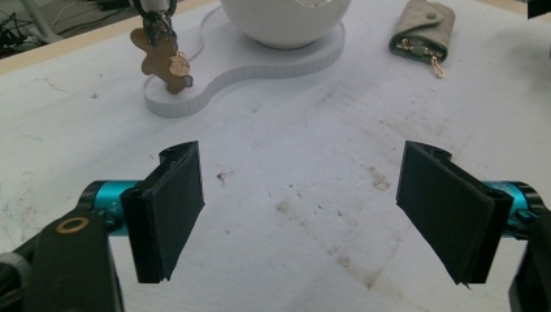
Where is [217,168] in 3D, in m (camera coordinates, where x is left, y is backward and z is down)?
(0.043, -0.211, 0.009)

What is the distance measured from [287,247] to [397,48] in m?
0.263

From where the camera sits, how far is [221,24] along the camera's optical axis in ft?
1.077

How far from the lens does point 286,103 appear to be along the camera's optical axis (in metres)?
0.260

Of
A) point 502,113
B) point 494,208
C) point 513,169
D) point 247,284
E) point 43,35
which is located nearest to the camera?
point 494,208

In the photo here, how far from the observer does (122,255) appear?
0.552 feet

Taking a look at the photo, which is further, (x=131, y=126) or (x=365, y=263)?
(x=131, y=126)

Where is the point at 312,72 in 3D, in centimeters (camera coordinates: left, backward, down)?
(-3.8, -29.1, -8.7)

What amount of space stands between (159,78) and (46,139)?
0.335 feet

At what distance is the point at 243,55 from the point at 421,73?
0.624 feet

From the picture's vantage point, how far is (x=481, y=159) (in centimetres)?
22.6

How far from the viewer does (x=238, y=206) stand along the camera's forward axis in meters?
0.192

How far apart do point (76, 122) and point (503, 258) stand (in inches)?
13.02

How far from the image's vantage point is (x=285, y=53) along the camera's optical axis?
290mm

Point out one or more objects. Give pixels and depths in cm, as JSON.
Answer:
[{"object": "brown key tag", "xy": [161, 59], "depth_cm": 21.6}, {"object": "white stand", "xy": [260, 72], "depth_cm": 27.9}]

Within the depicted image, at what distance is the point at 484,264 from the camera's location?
2.74 inches

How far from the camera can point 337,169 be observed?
21.4 cm

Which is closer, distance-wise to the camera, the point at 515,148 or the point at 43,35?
the point at 515,148
